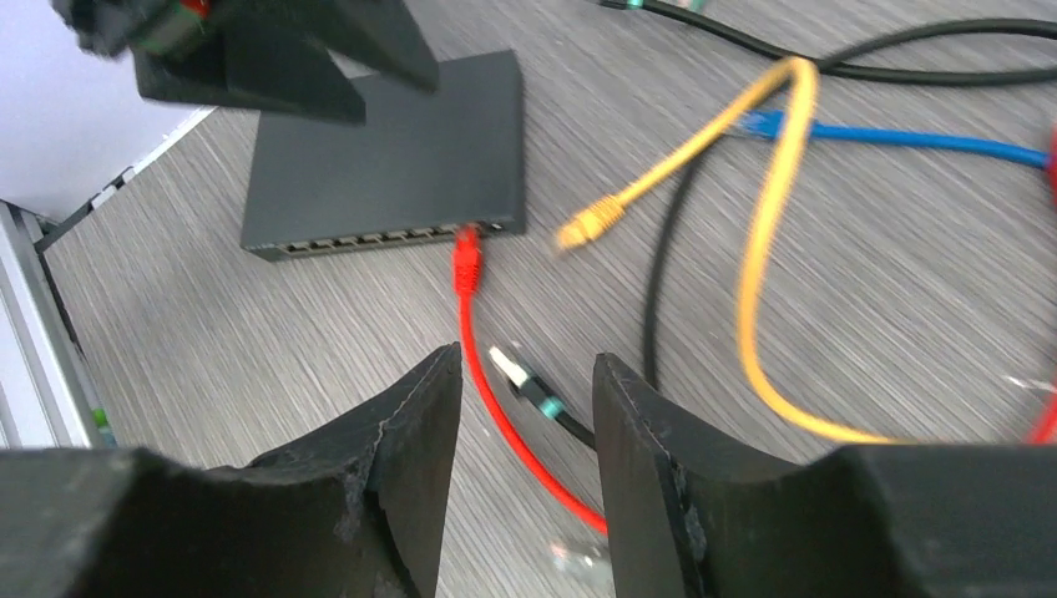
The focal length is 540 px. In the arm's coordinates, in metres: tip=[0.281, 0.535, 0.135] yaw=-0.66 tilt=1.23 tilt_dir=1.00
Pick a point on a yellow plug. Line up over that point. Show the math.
Yellow plug: pixel (592, 221)
Going straight down, the gripper lands at: (578, 412)
Error right in the image ≈ 0.010 m
Error up in the image ≈ 0.093 m
Image right, in the arm's axes = (cos(yaw), sin(yaw)) = (cos(-0.66), sin(-0.66)) = (0.790, -0.613)
Image up, in the arm's axes = (-sin(yaw), cos(yaw)) = (0.613, 0.790)
Move = error right × image right + error up × image up = 0.010 × (0.790, -0.613) + 0.093 × (0.613, 0.790) = (0.065, 0.067) m
Goal = tip + move = (0.281, 0.535) + (0.065, 0.067) = (0.346, 0.602) m
Length of the move = √(0.065² + 0.067²) = 0.093 m
Lined up before the move (within 0.02 m)? 0.093 ≥ 0.02, so no
